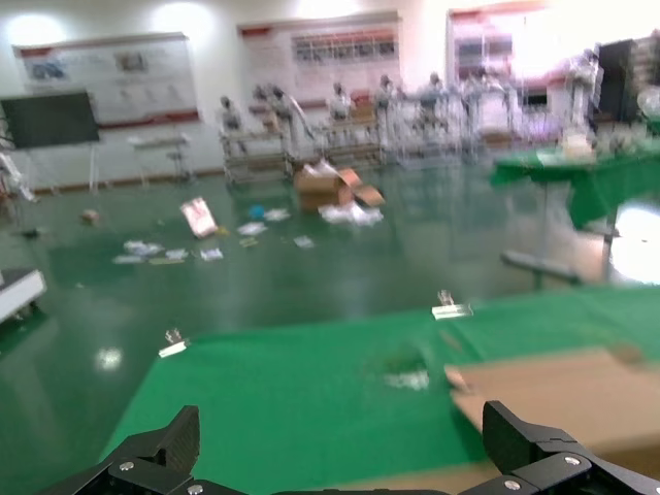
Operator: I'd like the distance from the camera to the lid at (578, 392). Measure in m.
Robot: 0.53
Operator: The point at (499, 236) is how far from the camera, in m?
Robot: 3.43
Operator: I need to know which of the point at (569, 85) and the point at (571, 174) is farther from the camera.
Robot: point at (569, 85)
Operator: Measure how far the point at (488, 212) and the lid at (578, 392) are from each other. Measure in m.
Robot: 3.82
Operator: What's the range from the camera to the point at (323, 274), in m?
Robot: 3.04
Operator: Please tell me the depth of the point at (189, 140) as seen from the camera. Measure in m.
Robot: 7.09
